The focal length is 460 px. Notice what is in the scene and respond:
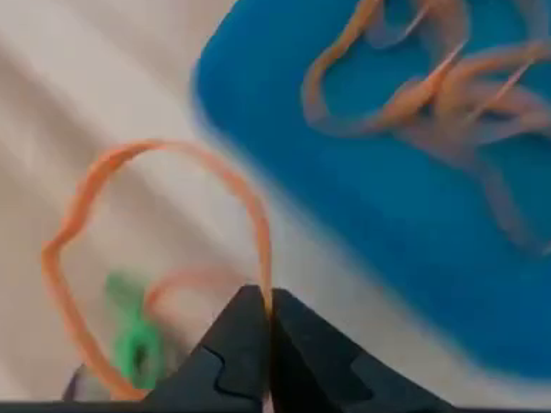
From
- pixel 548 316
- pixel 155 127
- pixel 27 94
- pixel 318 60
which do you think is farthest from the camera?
pixel 27 94

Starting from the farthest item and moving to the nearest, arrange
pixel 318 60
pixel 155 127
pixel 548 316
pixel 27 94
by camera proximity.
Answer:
pixel 27 94 → pixel 155 127 → pixel 318 60 → pixel 548 316

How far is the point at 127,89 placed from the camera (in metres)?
0.220

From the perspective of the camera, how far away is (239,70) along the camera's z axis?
0.651ft

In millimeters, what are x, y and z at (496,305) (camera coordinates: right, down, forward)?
(78, 35, 171)

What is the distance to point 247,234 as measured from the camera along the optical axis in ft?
0.658

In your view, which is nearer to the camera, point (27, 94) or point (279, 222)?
point (279, 222)

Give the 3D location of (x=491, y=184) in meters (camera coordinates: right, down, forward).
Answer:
(0.076, -0.008, 0.172)

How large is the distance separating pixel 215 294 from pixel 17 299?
12.0 centimetres

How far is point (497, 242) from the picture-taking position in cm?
17.1

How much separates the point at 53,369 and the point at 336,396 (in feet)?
0.716

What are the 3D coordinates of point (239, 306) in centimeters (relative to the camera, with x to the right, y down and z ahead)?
(-0.7, 2.0, 9.1)

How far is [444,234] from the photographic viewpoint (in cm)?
17.7

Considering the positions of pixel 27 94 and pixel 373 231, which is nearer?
pixel 373 231

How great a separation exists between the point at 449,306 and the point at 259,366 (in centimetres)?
12.8

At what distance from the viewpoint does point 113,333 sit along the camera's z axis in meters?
0.219

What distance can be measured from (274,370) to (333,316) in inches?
4.09

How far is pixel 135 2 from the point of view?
8.64 inches

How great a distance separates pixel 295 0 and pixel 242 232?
9.7 cm

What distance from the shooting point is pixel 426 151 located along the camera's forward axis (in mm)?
178

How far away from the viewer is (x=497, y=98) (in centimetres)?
16.9

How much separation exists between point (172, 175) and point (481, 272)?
0.435ft
